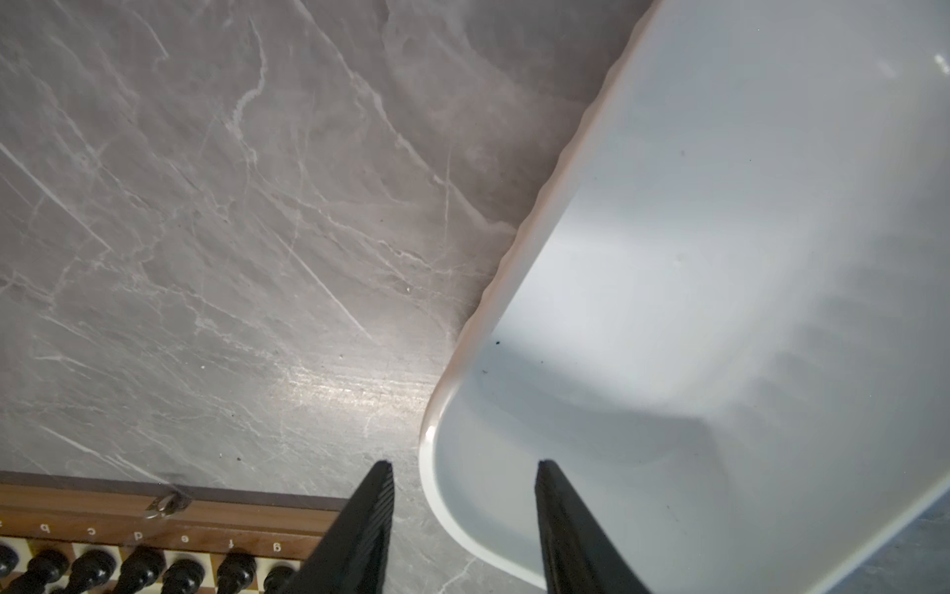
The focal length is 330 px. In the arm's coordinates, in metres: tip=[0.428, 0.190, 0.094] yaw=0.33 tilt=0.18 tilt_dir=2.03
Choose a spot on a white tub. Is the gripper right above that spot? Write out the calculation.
White tub: pixel (668, 258)
Going straight down, the gripper lands at: (464, 348)
Offset right in the image ≈ 0.094 m
Offset up in the image ≈ 0.044 m
Image right, in the arm's axes = (cos(yaw), sin(yaw)) = (cos(0.33), sin(0.33)) = (0.946, 0.324)
Image up, in the arm's axes = (-sin(yaw), cos(yaw)) = (-0.324, 0.946)
Move = offset right × image right + offset up × image up = 0.094 × (0.946, 0.324) + 0.044 × (-0.324, 0.946) = (0.075, 0.072) m
Goal = tip + move = (0.428, 0.190) + (0.075, 0.072) = (0.503, 0.262) m
Length of the move = √(0.075² + 0.072²) = 0.104 m
Lined up (within 0.02 m)? 0.104 ≥ 0.02, so no
